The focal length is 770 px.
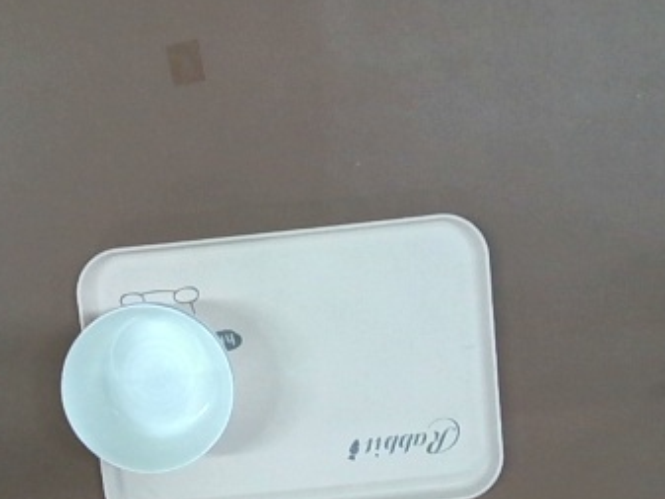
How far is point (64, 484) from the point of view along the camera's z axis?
22.49 inches

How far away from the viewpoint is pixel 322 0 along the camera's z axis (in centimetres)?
55.8

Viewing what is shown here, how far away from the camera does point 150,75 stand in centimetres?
55.3

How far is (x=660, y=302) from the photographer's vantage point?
59.5 centimetres

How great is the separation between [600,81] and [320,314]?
0.869 feet

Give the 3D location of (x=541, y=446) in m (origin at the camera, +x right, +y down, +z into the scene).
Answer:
(0.160, 0.153, 0.597)

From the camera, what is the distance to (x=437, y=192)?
1.887ft

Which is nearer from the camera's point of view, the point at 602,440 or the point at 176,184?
the point at 176,184

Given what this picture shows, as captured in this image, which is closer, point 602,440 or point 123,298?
point 123,298

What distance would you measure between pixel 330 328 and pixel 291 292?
0.131 ft

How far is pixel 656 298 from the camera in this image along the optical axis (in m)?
0.594

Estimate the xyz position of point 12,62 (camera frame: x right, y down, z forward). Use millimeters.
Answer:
(-233, -137, 544)

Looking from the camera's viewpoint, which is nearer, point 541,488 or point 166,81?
point 166,81

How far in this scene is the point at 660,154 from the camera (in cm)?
58.5

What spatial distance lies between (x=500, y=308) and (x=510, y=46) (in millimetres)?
192

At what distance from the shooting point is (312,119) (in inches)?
22.19

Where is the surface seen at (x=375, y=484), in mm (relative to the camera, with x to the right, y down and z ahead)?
(33, 182, 588)

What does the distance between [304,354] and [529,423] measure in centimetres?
18.1

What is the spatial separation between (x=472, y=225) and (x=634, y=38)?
177 mm

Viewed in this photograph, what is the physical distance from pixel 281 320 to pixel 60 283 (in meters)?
0.169

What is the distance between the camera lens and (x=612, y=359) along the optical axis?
596mm
